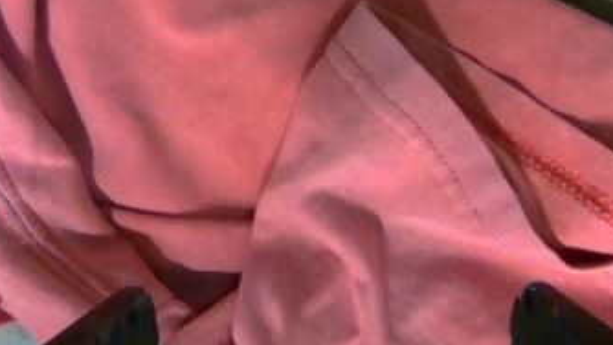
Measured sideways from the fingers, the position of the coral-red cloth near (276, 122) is 1.7 cm left.
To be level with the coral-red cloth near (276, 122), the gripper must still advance 9.0 cm.
